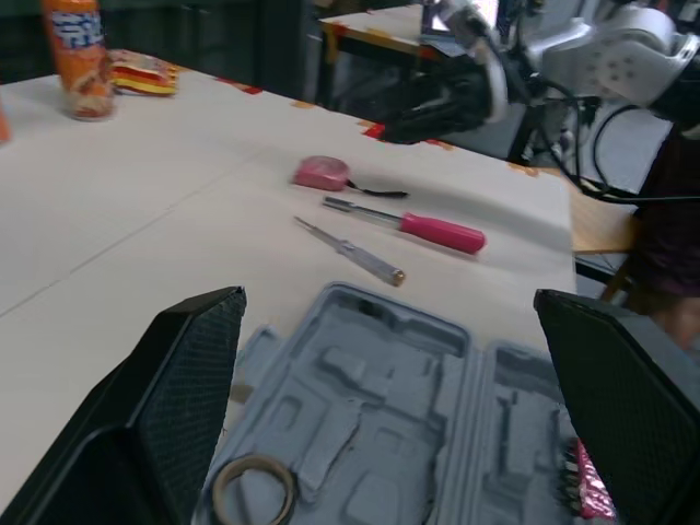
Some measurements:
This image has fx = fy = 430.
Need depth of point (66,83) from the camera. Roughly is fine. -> 490 millimetres
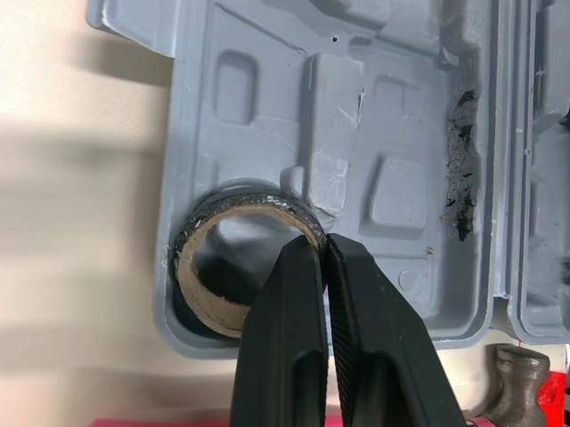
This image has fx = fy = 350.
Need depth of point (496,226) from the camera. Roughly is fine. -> 133 millimetres
